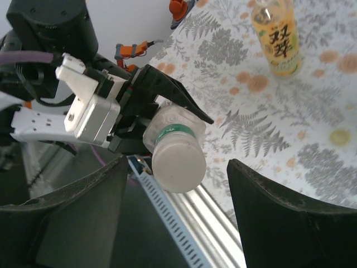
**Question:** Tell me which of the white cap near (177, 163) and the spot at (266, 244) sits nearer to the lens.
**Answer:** The spot at (266, 244), by the look of it.

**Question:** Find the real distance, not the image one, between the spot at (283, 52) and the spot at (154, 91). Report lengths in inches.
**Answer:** approx 11.3 in

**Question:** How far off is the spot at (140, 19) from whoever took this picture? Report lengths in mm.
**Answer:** Somewhere near 706 mm.

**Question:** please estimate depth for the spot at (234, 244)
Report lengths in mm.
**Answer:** It's roughly 430 mm from the lens.

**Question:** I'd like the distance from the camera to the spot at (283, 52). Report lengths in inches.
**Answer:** About 15.5 in.

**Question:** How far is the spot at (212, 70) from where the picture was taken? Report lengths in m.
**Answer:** The camera is 0.586 m from the spot at (212, 70).

